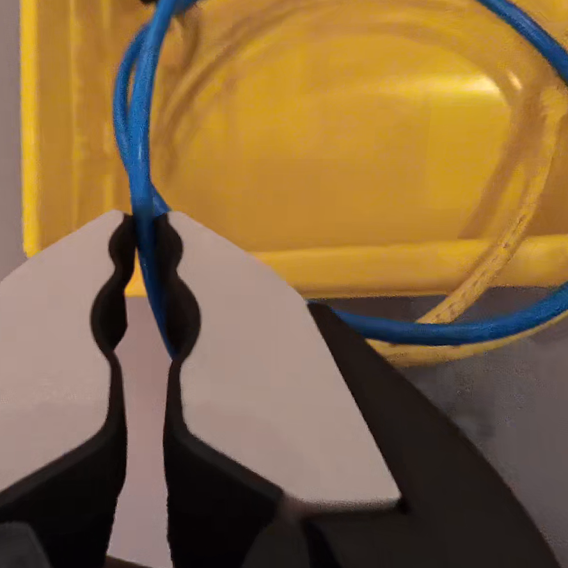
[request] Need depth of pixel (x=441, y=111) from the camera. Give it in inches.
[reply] 10 inches
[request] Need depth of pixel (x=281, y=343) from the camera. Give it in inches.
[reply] 4 inches
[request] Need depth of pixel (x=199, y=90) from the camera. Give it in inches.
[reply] 10 inches
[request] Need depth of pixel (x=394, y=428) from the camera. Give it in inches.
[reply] 3 inches
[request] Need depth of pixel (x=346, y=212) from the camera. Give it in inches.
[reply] 10 inches
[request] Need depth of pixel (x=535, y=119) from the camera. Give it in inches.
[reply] 9 inches
